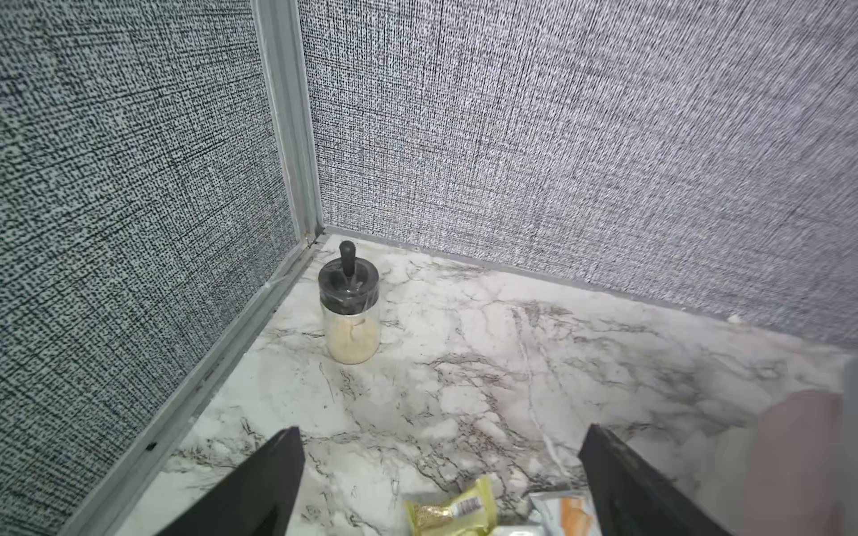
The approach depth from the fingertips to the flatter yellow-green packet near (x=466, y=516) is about 79 millimetres.
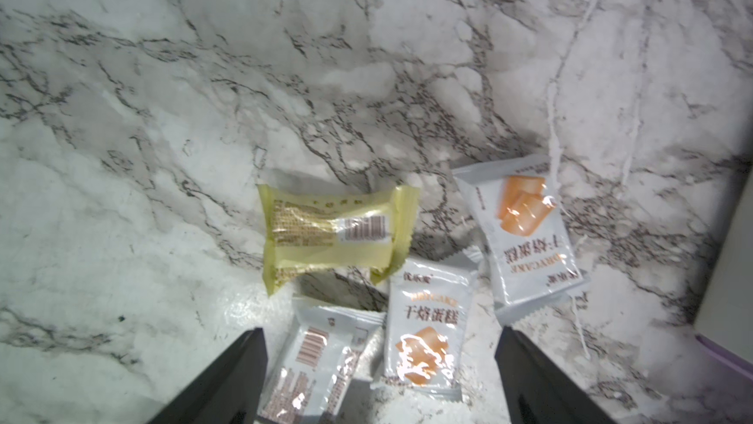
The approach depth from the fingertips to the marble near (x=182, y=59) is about 97 millimetres.
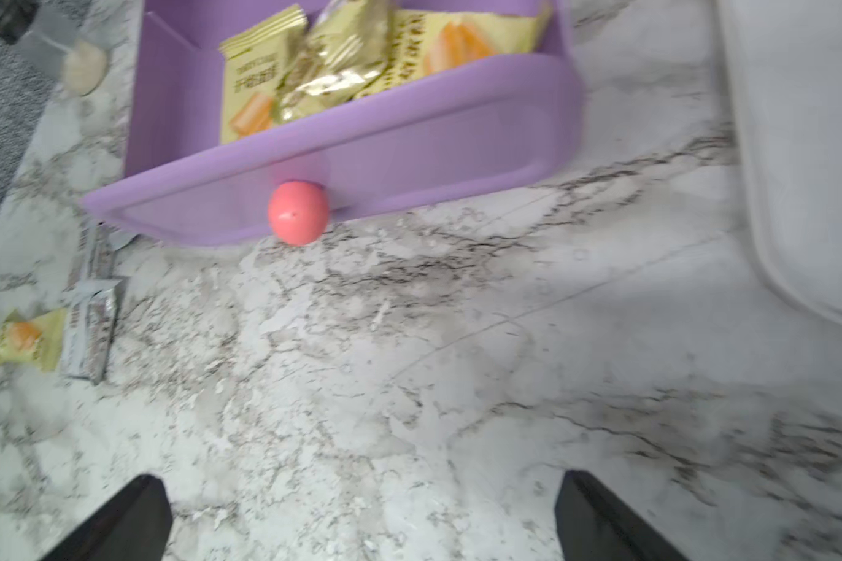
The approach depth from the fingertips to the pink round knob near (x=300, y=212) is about 82 millimetres.
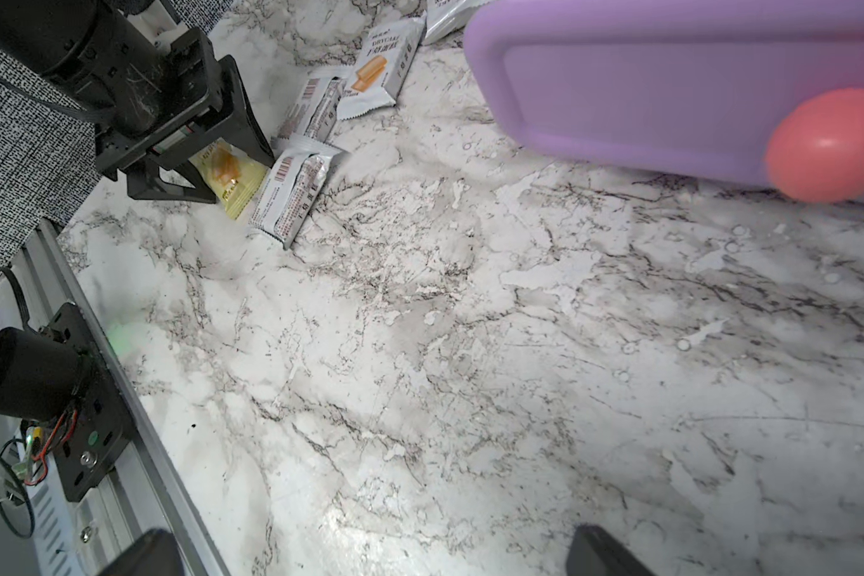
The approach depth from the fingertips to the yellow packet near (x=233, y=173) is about 315 millimetres.
